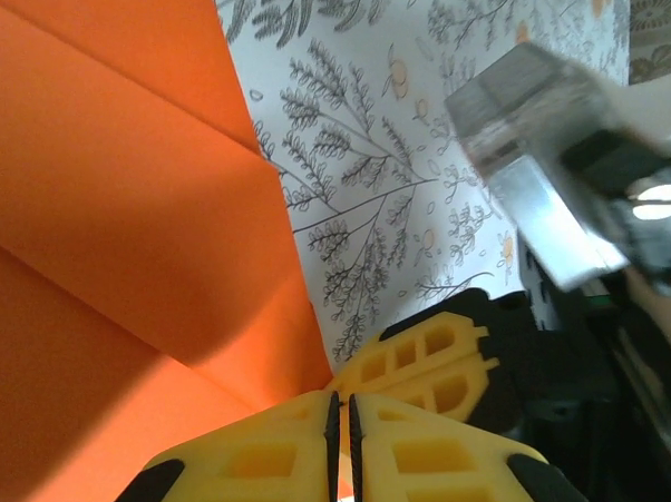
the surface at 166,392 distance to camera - 10.5 centimetres
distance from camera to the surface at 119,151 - 8.9 centimetres
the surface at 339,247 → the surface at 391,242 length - 3.1 centimetres
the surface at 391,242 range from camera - 17.0 centimetres
